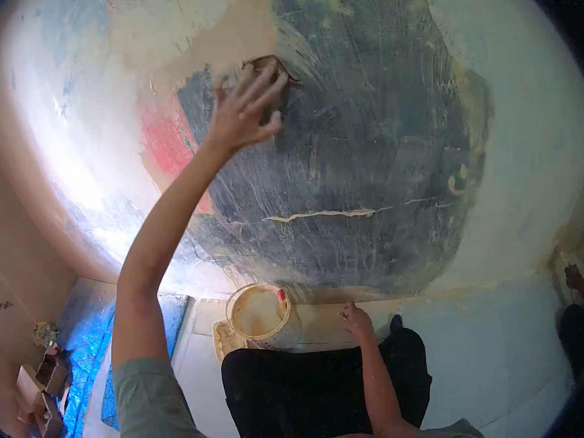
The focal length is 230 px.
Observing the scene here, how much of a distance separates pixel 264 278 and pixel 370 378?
44.2 centimetres

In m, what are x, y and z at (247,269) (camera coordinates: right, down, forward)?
(-0.137, 0.157, 0.680)

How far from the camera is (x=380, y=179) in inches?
16.48

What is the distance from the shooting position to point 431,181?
39.7 centimetres

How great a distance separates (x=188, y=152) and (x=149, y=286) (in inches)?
12.24

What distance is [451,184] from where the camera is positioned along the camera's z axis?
39.1 centimetres

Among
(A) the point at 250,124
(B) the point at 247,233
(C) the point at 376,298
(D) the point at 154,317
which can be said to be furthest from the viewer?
(C) the point at 376,298

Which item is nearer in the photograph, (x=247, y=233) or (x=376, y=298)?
(x=247, y=233)

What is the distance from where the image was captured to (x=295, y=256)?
608 millimetres

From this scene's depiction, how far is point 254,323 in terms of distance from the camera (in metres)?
0.720

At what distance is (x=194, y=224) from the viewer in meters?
0.572

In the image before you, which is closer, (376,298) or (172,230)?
(172,230)

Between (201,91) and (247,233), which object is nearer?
(201,91)

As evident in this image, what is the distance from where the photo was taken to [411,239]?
51.0 centimetres

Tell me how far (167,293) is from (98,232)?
1.456 ft

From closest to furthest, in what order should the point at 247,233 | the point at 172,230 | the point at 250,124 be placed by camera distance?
the point at 172,230 → the point at 250,124 → the point at 247,233

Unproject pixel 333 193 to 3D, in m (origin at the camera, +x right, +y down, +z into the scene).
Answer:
(0.086, -0.052, 0.455)

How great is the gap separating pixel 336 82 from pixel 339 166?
0.523 feet

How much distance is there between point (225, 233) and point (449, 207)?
22.49 inches

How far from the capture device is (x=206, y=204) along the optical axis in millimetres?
517

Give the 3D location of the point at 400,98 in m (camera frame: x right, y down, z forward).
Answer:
(0.187, -0.201, 0.306)

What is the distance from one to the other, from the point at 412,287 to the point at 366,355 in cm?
32.4

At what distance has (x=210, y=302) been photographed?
0.875 m
